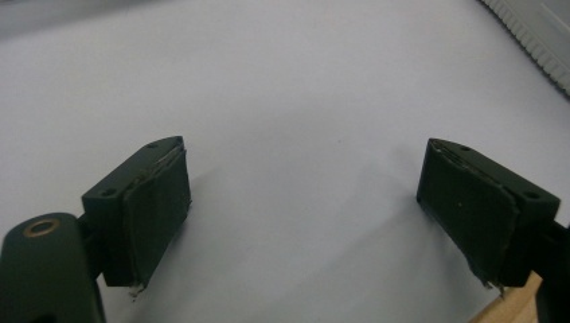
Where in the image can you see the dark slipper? not visible
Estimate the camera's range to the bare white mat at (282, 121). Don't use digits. one hundred twenty-three millimetres
